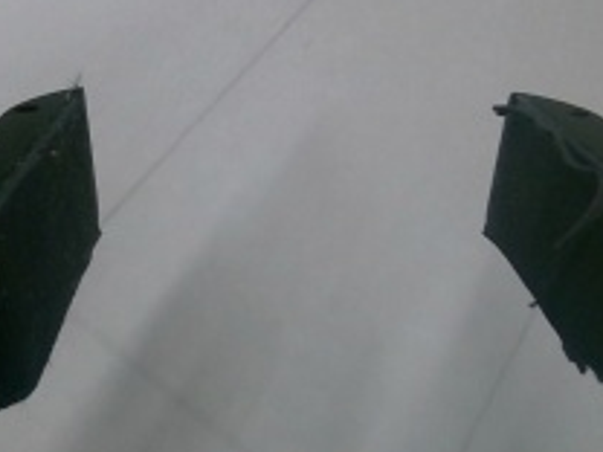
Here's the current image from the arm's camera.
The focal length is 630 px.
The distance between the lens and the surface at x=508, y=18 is 18 centimeters.
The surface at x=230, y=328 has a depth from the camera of 14 centimeters.
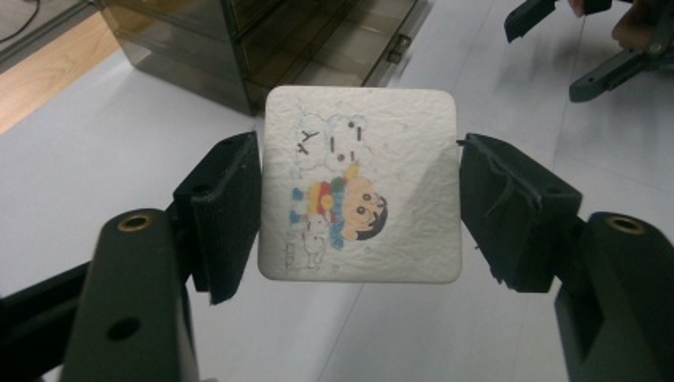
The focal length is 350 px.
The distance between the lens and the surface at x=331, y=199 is 9 centimeters.
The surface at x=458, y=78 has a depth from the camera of 31 centimeters.
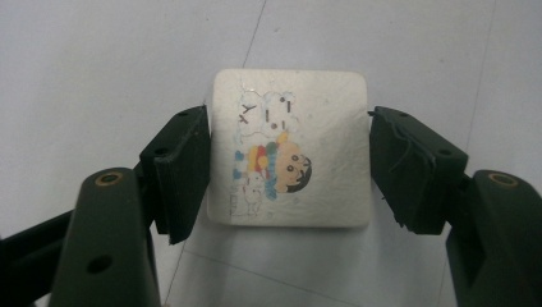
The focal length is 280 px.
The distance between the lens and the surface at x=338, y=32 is 11 centimeters.
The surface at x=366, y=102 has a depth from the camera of 9 centimeters.
